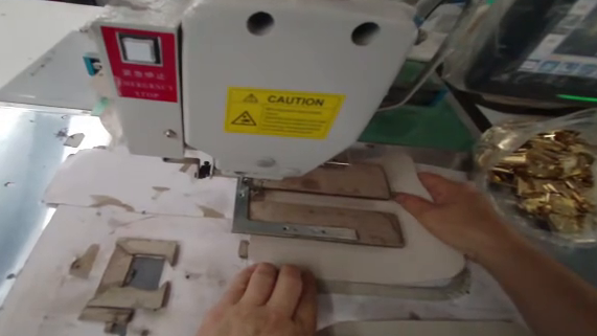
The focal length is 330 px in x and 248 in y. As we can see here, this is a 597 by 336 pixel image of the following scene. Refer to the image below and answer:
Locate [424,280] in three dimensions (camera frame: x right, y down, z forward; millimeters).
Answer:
(110, 136, 338)

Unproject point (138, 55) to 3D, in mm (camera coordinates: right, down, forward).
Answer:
(-80, -76, 154)

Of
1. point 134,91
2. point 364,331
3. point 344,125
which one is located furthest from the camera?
point 364,331

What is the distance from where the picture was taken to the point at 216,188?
0.363 metres

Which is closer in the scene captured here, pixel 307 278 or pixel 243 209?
pixel 307 278

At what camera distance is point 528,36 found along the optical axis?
29.6cm

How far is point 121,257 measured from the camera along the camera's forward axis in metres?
0.274

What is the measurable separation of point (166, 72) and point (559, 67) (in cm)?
32.6

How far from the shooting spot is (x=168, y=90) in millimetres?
178

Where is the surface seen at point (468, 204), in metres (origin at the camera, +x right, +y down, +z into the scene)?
(0.142, 0.041, 0.331)

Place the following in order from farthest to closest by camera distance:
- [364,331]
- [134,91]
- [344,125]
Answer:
[364,331] > [344,125] > [134,91]

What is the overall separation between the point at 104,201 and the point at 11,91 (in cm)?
33.8

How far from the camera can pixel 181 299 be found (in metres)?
0.263

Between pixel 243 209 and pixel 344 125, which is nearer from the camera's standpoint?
pixel 344 125

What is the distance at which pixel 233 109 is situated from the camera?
0.188 meters

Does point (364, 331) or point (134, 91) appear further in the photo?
point (364, 331)

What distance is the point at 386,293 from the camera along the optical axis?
0.319m

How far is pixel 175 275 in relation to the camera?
0.908 feet

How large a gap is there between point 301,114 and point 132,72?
0.099 metres

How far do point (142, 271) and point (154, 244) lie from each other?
0.032m

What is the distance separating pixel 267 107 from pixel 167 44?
0.221 ft

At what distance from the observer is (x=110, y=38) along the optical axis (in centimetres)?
14.6

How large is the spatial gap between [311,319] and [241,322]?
53 mm
